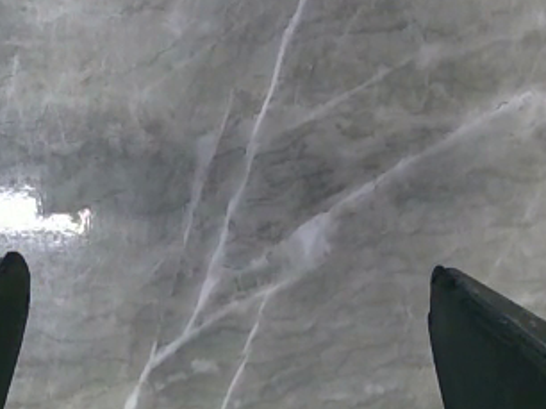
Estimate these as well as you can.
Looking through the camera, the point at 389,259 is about 229 mm away.
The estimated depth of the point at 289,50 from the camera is 204 mm.
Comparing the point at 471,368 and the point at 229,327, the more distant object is the point at 229,327.
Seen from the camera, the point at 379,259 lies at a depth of 229 mm.
